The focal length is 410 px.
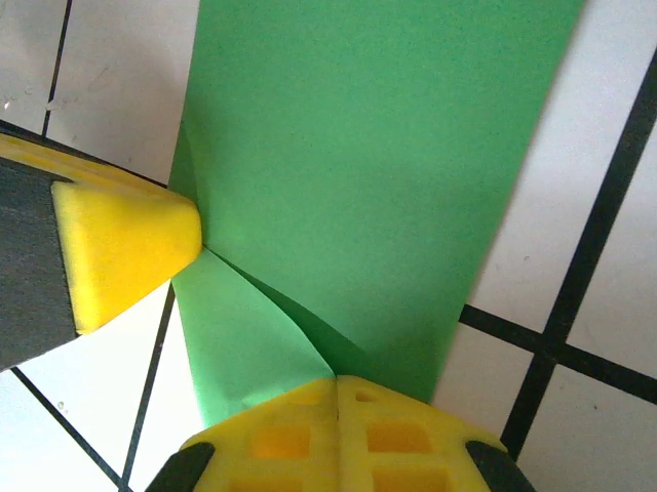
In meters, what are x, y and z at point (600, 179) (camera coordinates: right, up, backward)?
(0.048, 0.012, -0.071)

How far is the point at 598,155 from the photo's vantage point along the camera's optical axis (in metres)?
0.07

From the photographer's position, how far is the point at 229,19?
0.384 ft

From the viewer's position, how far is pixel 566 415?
0.07 m

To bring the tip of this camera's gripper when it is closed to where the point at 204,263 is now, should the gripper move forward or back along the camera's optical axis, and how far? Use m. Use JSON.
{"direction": "forward", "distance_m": 0.025}

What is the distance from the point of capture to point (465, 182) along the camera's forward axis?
0.08 m

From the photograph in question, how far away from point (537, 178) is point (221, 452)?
7.3cm

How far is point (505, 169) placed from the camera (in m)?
0.08

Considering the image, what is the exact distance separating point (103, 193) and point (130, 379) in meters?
0.08

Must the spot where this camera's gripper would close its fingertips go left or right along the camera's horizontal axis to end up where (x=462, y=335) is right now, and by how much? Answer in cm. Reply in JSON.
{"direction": "right", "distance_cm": 2.5}

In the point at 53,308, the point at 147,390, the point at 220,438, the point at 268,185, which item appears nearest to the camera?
the point at 220,438

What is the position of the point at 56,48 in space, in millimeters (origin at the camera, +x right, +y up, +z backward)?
(-113, 84, -167)

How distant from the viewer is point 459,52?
0.08 meters

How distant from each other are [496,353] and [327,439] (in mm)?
37

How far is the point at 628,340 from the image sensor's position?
6.8cm

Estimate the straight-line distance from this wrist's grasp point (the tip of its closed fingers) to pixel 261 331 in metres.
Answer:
0.03

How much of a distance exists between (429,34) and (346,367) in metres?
0.08

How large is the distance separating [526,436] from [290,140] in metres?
0.08

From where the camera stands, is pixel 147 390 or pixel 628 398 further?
pixel 147 390

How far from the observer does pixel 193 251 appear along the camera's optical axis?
115mm

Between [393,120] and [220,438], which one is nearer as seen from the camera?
[220,438]

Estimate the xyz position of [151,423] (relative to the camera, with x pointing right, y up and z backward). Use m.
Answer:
(-0.057, -0.056, -0.130)

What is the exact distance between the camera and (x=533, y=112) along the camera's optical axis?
76 millimetres

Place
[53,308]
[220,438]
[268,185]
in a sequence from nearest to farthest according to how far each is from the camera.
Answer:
[220,438]
[53,308]
[268,185]

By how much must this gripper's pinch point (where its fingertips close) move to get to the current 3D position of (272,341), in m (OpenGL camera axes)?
(-0.016, 0.011, -0.011)

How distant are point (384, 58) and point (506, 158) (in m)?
0.04
